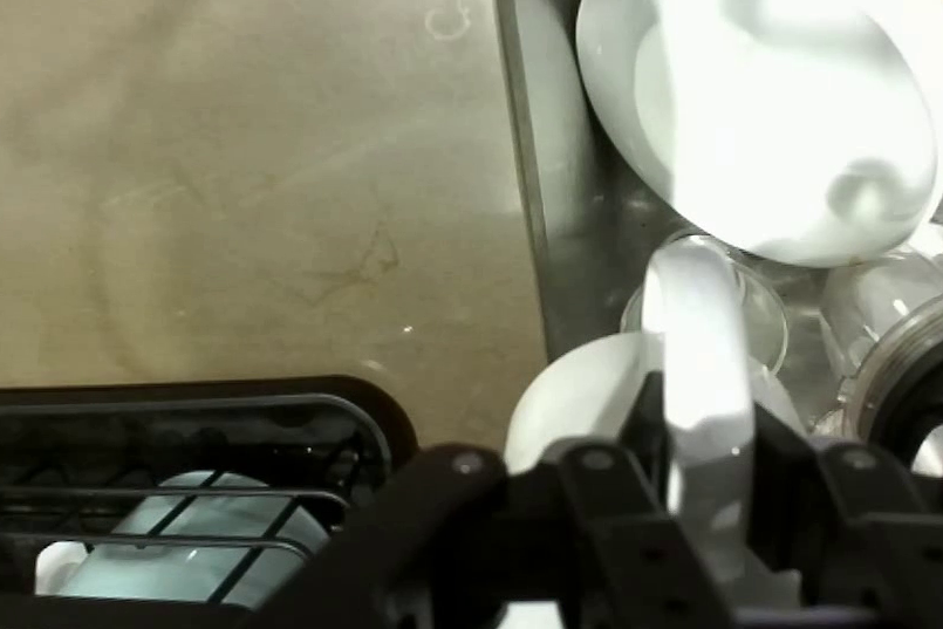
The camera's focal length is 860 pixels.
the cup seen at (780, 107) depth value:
35.1 cm
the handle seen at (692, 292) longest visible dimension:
6.4 cm
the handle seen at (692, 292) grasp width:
1.5 cm
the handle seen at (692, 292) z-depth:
15.6 cm
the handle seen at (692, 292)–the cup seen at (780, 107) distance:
22.5 cm
